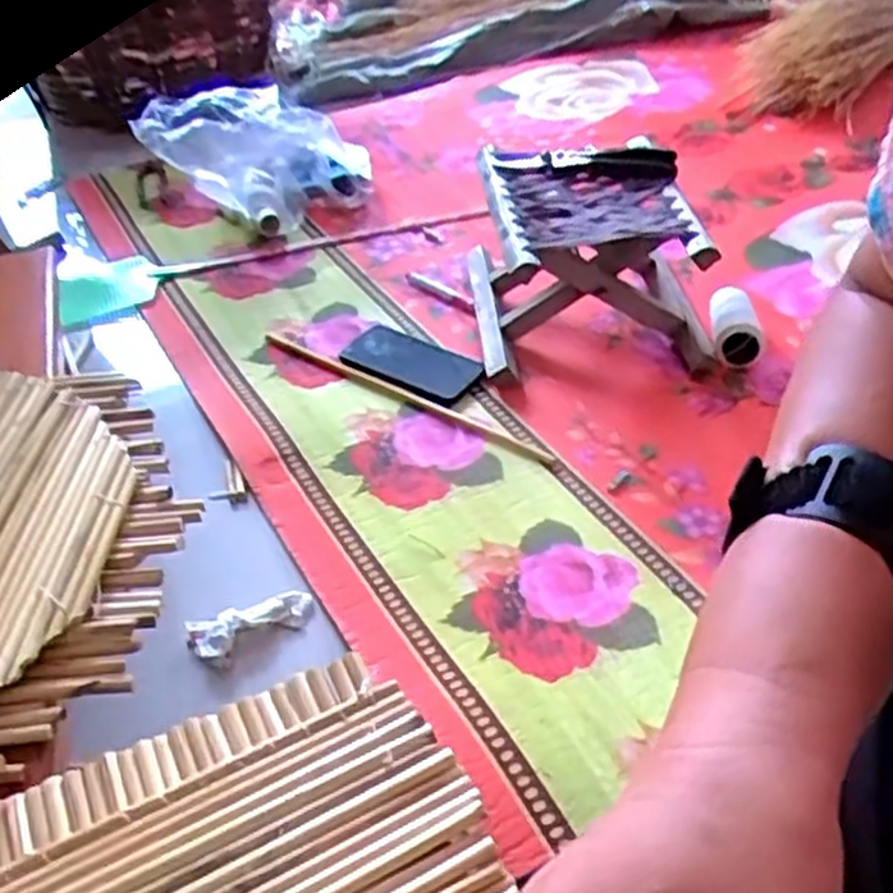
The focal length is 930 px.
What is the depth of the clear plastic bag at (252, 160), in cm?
128.9
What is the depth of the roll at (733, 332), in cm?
106.2
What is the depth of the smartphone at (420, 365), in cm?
106.6
